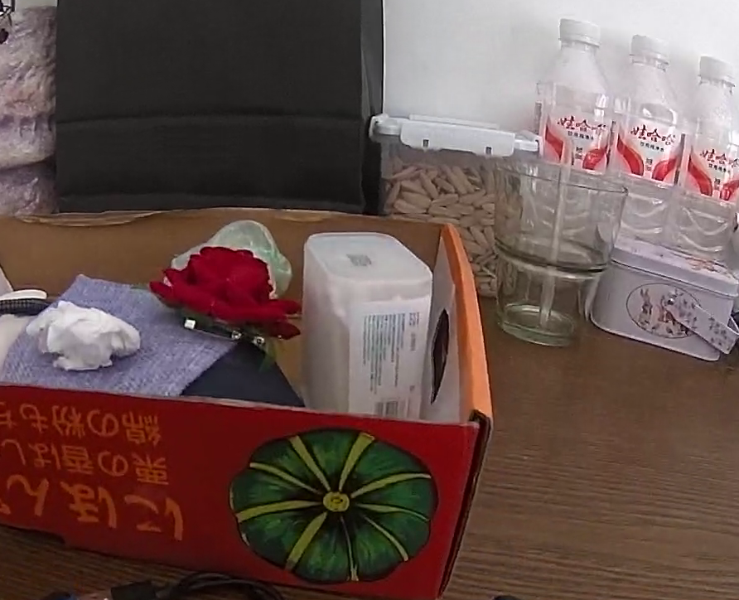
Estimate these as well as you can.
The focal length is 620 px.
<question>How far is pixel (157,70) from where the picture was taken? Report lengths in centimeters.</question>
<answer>44 cm</answer>
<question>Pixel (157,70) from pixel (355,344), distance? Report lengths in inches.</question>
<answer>13 in</answer>
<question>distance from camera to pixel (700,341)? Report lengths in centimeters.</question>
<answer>41 cm</answer>
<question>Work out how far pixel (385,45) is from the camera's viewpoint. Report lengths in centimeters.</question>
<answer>51 cm</answer>
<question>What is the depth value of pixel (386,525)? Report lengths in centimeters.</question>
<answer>17 cm</answer>
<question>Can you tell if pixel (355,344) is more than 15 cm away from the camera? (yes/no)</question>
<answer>yes</answer>
